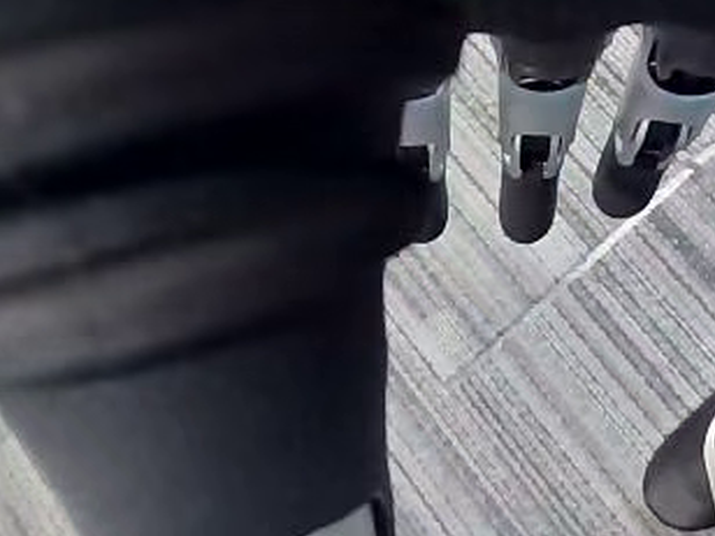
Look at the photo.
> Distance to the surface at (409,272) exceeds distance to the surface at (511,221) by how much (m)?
0.392 m
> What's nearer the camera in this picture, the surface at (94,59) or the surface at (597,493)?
the surface at (94,59)
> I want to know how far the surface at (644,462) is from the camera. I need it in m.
0.448 m
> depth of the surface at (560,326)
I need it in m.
0.495 m
